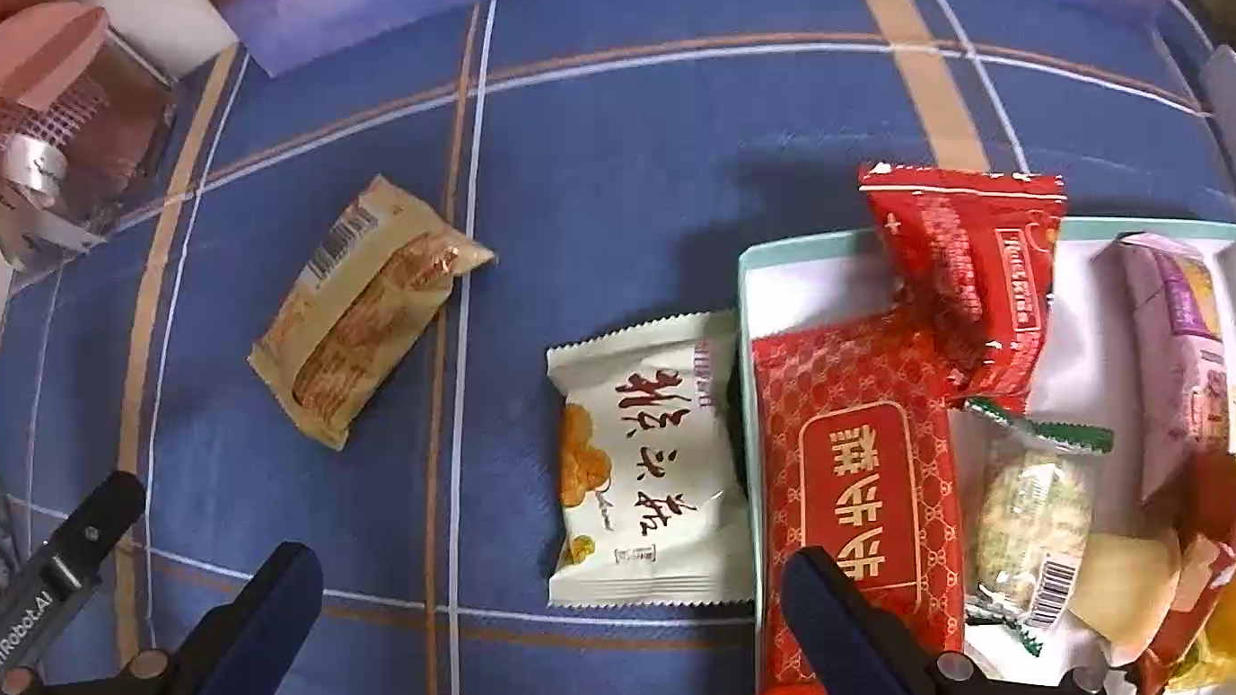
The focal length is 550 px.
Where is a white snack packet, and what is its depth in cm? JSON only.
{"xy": [653, 504], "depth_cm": 15.9}
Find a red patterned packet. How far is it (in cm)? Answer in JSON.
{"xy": [848, 398], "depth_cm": 13.8}
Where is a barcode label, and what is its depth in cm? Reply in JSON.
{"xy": [359, 220], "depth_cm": 19.2}
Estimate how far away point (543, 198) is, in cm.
20.9
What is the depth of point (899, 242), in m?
0.123
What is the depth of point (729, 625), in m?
0.160
